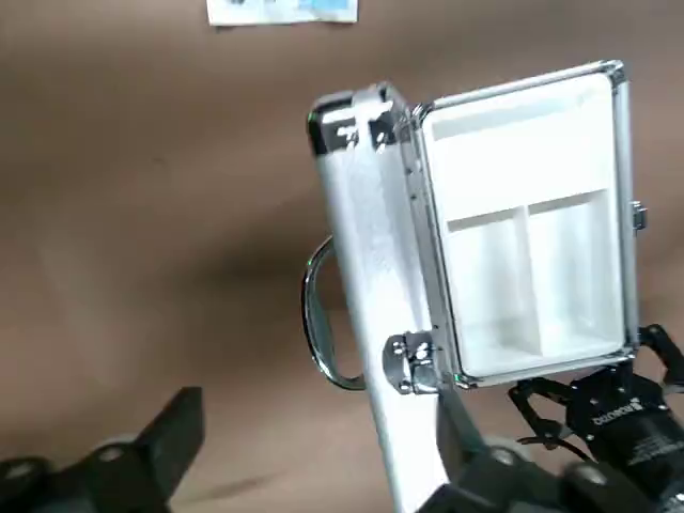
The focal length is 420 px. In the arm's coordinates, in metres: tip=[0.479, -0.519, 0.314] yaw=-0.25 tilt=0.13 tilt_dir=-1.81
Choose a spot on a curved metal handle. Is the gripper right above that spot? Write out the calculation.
Curved metal handle: pixel (314, 320)
Going straight down, the gripper lands at: (340, 236)
Error right in the image ≈ -0.013 m
Error up in the image ≈ -0.016 m
Image right, in the arm's axes = (cos(yaw), sin(yaw)) = (cos(-0.25), sin(-0.25)) = (0.969, -0.247)
Image up, in the arm's axes = (-sin(yaw), cos(yaw)) = (0.247, 0.969)
Move = error right × image right + error up × image up = -0.013 × (0.969, -0.247) + (-0.016) × (0.247, 0.969) = (-0.017, -0.012) m
New position = tip + move = (0.479, -0.519) + (-0.017, -0.012) = (0.462, -0.531) m
Distance to move = √((-0.017)² + (-0.012)²) = 0.021 m
Lined up (within 0.02 m)? 0.021 ≥ 0.02, so no
